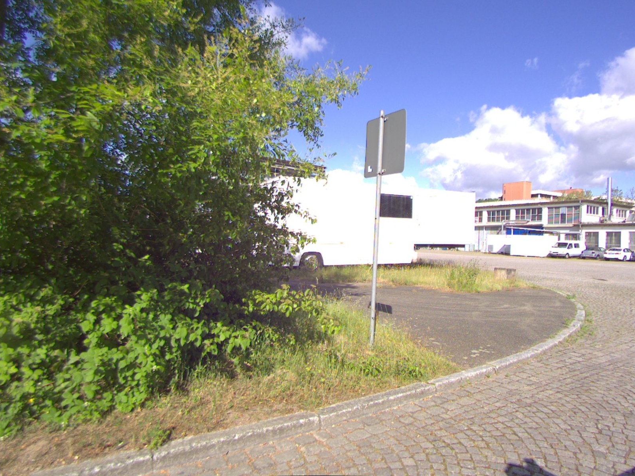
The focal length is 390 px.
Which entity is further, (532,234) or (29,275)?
(532,234)

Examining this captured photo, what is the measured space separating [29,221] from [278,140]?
232 centimetres

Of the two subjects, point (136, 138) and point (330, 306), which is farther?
point (330, 306)

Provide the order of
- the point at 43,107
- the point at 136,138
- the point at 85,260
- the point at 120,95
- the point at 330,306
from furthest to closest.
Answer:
the point at 330,306
the point at 85,260
the point at 136,138
the point at 43,107
the point at 120,95

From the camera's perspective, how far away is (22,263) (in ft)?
12.3

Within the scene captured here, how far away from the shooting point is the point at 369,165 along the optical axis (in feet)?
16.9

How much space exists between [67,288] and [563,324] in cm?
766

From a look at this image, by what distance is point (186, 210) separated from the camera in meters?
3.09

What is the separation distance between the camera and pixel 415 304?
28.3ft

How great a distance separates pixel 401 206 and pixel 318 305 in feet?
44.1

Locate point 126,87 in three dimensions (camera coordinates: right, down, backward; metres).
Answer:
(-0.97, -0.74, -2.02)

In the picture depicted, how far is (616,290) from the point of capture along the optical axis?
44.0 feet

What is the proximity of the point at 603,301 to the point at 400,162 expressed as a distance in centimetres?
930

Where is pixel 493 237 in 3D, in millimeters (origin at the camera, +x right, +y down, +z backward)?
(26034, -5, -57404)

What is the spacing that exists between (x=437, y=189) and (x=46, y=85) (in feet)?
57.4

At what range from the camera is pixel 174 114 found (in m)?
2.96

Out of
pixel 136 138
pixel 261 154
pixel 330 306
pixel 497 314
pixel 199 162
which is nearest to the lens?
pixel 136 138

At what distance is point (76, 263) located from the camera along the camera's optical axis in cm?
429

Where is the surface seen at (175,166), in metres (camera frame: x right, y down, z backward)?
(-1.04, -0.50, -2.87)

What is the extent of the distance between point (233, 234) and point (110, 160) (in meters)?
1.55

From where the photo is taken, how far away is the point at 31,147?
6.93ft

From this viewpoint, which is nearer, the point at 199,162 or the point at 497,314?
the point at 199,162

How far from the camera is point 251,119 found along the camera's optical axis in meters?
2.89
